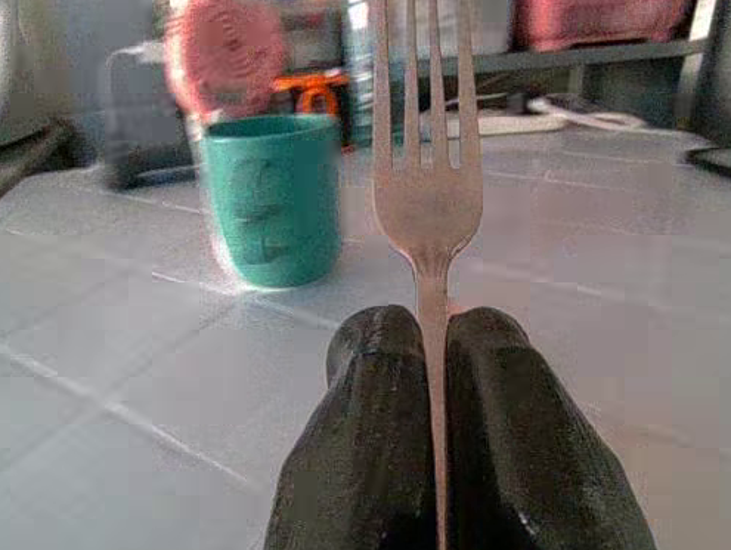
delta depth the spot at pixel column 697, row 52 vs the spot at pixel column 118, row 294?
Around 0.468 m.
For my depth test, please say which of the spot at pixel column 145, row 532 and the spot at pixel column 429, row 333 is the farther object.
The spot at pixel column 145, row 532.
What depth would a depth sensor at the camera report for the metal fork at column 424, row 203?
Around 0.125 m.
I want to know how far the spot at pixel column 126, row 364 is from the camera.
Around 0.287 m.
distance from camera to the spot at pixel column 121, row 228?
Around 0.480 m.
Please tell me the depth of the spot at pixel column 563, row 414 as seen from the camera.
Around 0.068 m.
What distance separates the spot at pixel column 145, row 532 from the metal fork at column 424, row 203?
Around 0.145 m.
